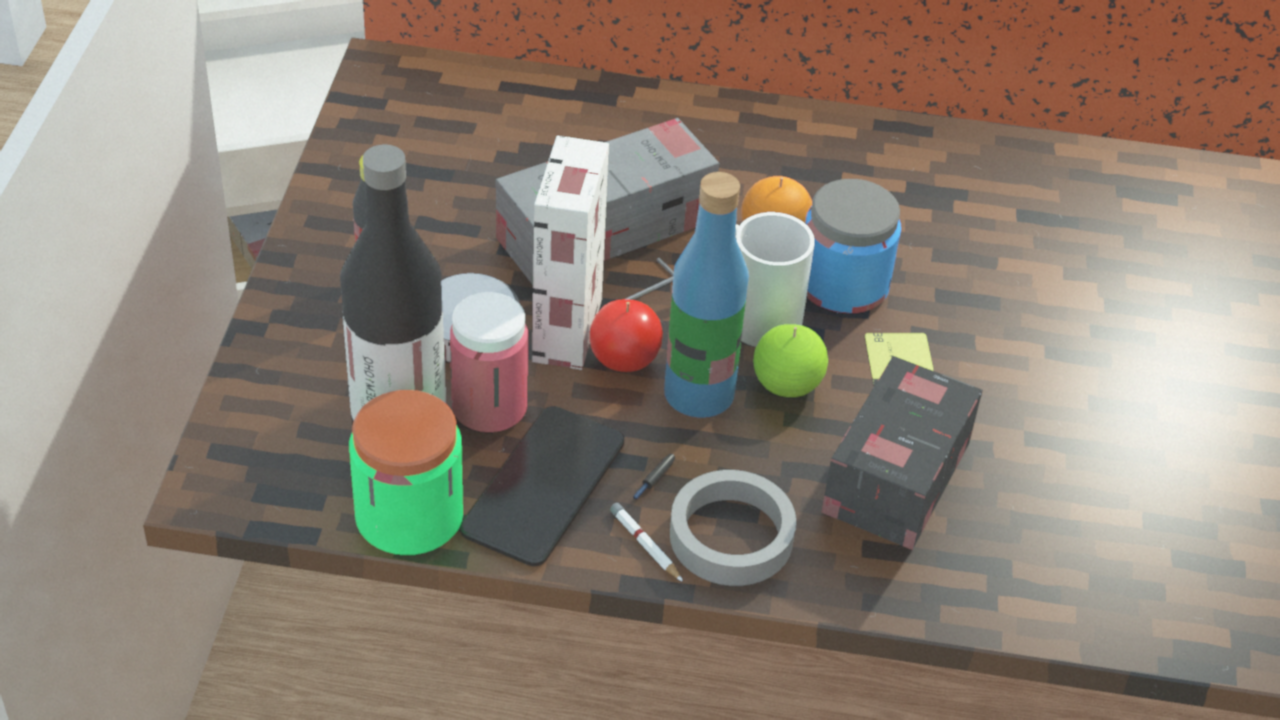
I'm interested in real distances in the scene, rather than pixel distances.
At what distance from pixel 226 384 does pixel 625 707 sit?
2.925ft

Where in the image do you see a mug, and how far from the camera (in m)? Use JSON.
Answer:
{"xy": [774, 272], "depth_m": 1.653}

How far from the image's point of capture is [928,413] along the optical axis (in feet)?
5.18

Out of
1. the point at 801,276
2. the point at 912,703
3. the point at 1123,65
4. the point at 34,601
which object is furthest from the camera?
the point at 912,703

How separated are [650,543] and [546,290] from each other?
232mm

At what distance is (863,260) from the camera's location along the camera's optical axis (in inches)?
66.91

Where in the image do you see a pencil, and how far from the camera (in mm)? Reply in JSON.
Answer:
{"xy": [644, 539], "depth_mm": 1552}

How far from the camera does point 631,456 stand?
63.90 inches

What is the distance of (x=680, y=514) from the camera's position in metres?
1.55

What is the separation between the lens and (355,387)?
1544 millimetres

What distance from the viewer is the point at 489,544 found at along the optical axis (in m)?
1.54

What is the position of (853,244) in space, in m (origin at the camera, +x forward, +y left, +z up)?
(1.690, -0.183, 0.099)

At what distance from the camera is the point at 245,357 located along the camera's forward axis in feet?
5.51

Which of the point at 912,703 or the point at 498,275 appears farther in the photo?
the point at 912,703

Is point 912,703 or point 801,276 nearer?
point 801,276

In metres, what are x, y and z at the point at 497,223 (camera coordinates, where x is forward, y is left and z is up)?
(1.783, 0.129, 0.123)

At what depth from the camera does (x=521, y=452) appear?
160.9 cm

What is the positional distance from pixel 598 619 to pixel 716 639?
0.15 meters

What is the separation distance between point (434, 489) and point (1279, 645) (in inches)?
25.95
